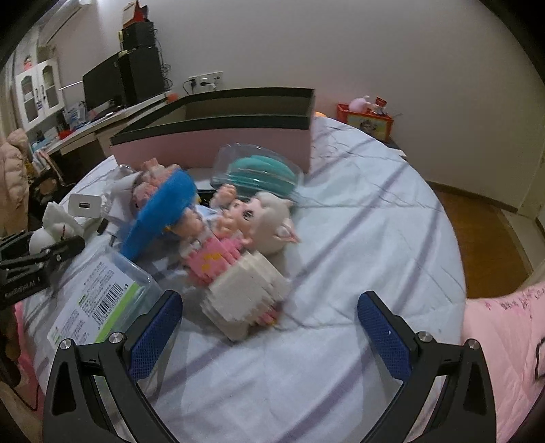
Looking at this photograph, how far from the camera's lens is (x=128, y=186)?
12.6cm

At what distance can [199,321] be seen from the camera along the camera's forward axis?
107 millimetres

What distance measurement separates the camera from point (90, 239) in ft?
0.51

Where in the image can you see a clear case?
[261, 174]

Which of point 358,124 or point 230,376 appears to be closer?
point 230,376

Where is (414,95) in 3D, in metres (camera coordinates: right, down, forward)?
(0.986, -0.931, 0.924)

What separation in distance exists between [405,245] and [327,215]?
0.07m

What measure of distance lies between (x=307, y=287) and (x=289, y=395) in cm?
6.2

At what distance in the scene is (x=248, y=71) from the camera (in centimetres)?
103.1

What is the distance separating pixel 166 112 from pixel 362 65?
1.25 m

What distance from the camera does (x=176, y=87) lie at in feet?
3.66

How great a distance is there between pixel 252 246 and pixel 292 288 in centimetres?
3.4

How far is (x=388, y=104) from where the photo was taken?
1.03 metres

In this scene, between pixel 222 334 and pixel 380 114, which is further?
pixel 380 114

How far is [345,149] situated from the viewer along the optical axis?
246mm

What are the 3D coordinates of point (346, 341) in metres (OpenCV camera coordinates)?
(0.040, 0.056, 0.092)

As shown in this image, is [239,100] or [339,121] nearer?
[239,100]

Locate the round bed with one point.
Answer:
[358, 239]

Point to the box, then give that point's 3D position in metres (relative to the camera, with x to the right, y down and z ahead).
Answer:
(215, 147), at (-0.057, -0.092, 0.207)

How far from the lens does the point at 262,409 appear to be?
71mm
